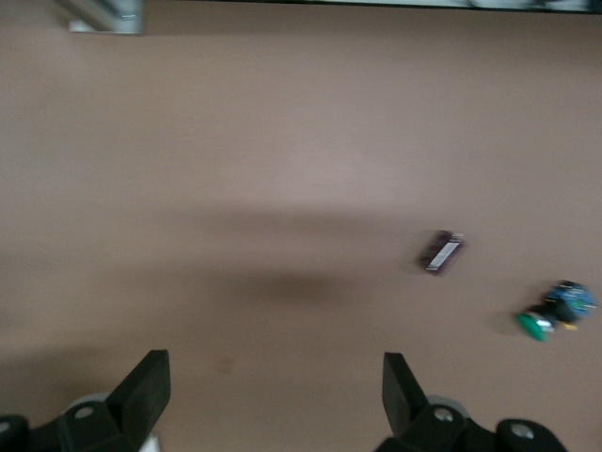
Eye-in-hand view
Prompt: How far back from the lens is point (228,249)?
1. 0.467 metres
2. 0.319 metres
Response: 1. 0.467 metres

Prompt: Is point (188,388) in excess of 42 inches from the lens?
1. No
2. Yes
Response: 1. No

